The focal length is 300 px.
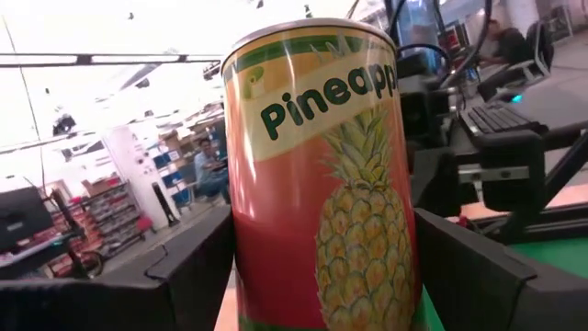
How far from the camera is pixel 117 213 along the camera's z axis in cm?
487.7

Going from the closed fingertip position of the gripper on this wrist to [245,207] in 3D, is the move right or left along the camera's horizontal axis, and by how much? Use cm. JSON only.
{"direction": "left", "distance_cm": 2.5}

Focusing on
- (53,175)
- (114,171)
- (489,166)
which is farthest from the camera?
(114,171)

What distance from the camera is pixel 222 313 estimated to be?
36.3 cm

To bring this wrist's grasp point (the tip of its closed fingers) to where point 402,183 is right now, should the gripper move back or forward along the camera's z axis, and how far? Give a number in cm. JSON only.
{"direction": "back", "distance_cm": 1.9}

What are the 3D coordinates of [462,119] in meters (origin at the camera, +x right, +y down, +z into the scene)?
(0.583, -0.170, 1.039)

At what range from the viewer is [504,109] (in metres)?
0.97

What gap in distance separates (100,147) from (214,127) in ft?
6.02

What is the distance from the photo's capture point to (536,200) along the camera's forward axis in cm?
22.3

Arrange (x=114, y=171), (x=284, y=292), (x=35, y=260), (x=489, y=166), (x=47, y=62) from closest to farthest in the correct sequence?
1. (x=284, y=292)
2. (x=489, y=166)
3. (x=47, y=62)
4. (x=35, y=260)
5. (x=114, y=171)

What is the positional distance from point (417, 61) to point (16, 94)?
17.083 ft

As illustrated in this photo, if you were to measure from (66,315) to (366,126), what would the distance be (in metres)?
0.07

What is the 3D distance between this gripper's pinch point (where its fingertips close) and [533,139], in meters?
0.19

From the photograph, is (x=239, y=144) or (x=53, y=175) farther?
(x=53, y=175)

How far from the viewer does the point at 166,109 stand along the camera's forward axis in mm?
5083

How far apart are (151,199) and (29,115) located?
6.701 ft

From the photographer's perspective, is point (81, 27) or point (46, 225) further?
point (81, 27)

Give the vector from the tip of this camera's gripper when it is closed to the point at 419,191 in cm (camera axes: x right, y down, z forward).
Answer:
(8.0, -0.2, 10.9)

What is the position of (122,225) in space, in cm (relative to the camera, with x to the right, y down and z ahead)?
(-289.5, 95.6, 491.6)

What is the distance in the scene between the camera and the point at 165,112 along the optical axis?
5086 mm

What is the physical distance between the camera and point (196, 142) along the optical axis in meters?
5.24

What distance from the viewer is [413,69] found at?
0.30 m

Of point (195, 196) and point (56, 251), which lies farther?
point (195, 196)

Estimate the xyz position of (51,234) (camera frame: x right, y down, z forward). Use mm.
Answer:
(-2349, 640, 2825)

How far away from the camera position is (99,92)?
472.5cm

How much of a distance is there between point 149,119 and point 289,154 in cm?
558.9

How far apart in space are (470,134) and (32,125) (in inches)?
209.22
